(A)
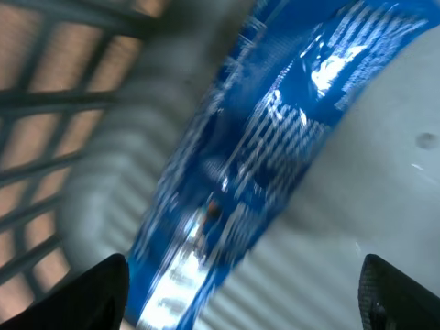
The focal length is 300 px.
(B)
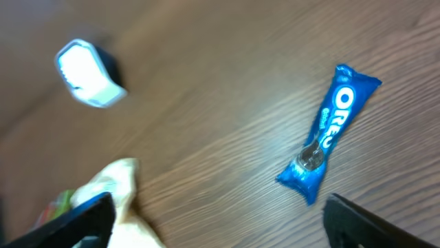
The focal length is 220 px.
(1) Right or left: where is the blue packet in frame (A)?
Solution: right
